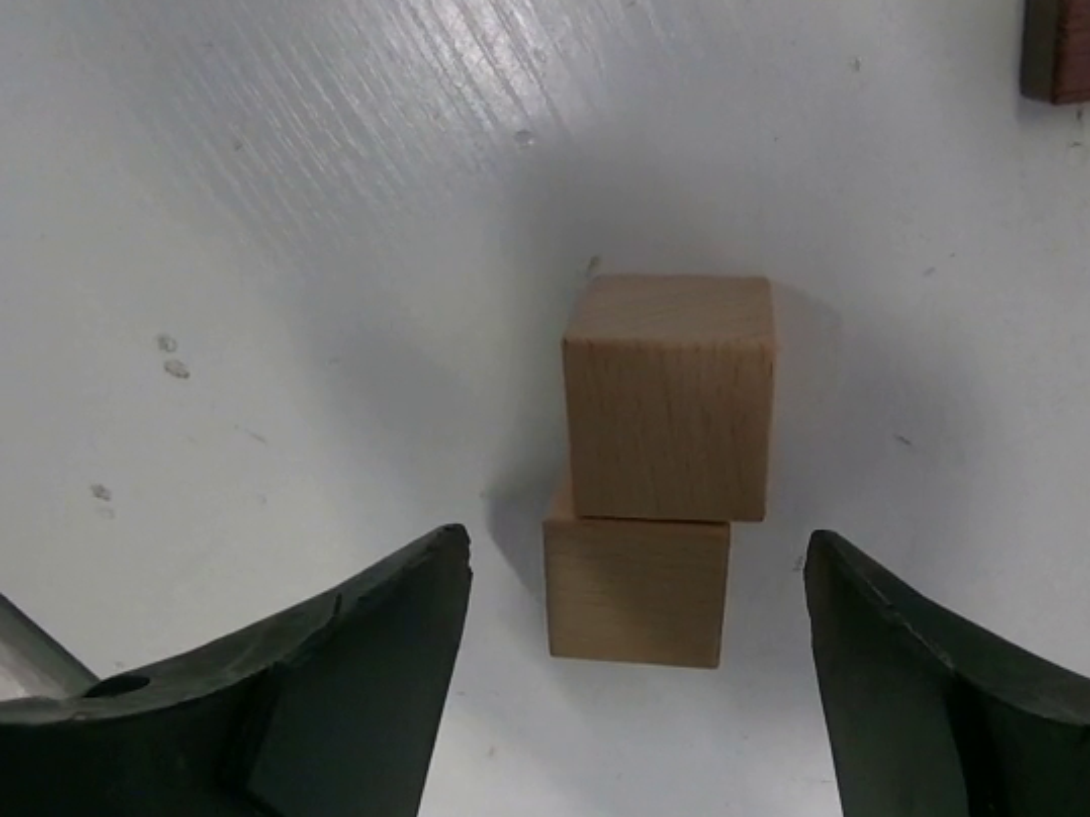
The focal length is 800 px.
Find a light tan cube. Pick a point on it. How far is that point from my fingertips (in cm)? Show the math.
Where the fingertips would meet: at (634, 545), depth ≈ 14.9 cm
Light tan cube: at (668, 354), depth ≈ 10.8 cm
Ahead = object depth − fingertip depth = 10.8 − 14.9 = -4.1 cm
Right of the fingertips ≈ 0.6 cm
Down from the fingertips ≈ -3.1 cm
Straight-line distance = √(ahead² + right² + down²) = √((-4.1)² + 0.6² + (-3.1)²) = 5.2 cm
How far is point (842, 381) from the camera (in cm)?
14.0
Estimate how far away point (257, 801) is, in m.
0.074
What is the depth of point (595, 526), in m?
0.123
